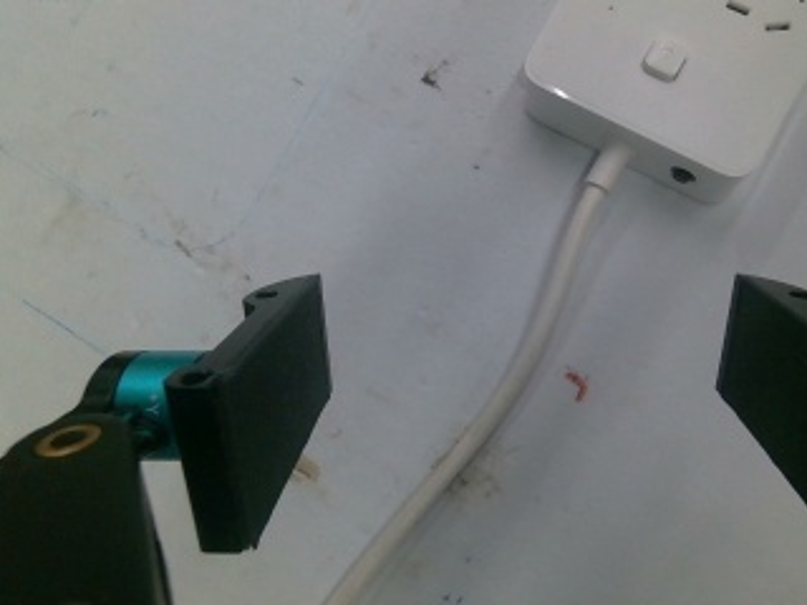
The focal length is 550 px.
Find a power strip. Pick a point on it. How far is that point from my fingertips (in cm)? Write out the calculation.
Where the fingertips would meet: at (523, 338), depth ≈ 11.4 cm
Power strip: at (672, 76), depth ≈ 18.0 cm
Ahead = object depth - fingertip depth = 18.0 - 11.4 = 6.6 cm
Right of the fingertips ≈ 5.5 cm
Down from the fingertips ≈ -8.2 cm
Straight-line distance = √(ahead² + right² + down²) = √(6.6² + 5.5² + (-8.2)²) = 11.9 cm
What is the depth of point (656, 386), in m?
0.200
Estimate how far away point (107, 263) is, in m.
0.237
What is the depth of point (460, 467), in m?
0.204
